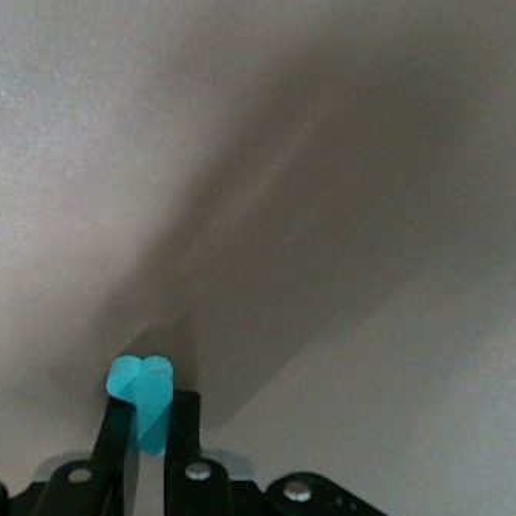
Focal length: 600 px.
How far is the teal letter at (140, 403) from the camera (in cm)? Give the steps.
True size ≈ 2.4 cm
Edge pixels: (140, 357), (140, 450)
Size in the image = 450 - 357 = 93 px
Distance from the camera = focal length · true size / size in the image = 600 · 2.4 / 93 = 15.5 cm
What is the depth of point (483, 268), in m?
0.149
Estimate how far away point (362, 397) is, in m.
0.160
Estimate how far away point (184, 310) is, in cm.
14.9
